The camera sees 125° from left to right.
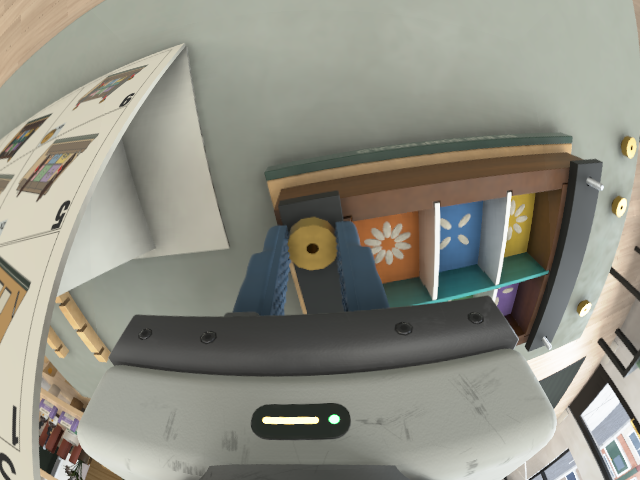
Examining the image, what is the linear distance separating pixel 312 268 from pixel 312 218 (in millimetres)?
28

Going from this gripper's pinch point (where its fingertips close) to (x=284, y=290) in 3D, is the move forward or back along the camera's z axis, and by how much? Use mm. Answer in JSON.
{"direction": "back", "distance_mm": 35}

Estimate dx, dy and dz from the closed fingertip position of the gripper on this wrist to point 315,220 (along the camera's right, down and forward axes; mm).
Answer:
(2, -10, -10)

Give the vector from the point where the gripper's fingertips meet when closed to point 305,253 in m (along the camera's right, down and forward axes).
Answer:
(-0.004, 0.008, -0.007)

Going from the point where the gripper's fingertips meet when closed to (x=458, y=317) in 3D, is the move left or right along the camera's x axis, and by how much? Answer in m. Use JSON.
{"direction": "right", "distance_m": 0.041}

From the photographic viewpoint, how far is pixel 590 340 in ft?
5.751

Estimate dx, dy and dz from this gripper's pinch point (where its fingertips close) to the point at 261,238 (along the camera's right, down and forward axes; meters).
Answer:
(-0.051, -0.001, 0.109)

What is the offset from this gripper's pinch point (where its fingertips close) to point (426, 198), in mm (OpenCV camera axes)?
(75, -27, 22)

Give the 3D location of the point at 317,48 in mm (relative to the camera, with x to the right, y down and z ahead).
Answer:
(-2, -150, 195)

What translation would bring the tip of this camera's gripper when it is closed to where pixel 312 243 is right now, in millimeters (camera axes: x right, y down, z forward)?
(0, 3, 4)

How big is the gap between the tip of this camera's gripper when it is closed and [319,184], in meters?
0.069

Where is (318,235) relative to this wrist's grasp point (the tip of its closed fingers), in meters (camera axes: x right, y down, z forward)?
(0.003, -0.002, -0.012)

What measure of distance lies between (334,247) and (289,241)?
0.079 feet

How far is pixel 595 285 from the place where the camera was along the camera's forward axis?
325 millimetres

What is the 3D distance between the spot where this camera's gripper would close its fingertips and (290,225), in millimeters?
25

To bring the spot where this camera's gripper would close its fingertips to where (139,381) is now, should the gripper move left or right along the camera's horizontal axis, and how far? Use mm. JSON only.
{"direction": "left", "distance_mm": 39}

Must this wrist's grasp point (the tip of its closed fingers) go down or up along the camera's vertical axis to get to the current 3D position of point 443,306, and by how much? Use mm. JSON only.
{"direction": "down", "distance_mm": 19}

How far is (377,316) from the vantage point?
2.92 inches

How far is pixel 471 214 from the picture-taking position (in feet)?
0.754

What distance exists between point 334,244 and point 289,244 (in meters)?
0.024
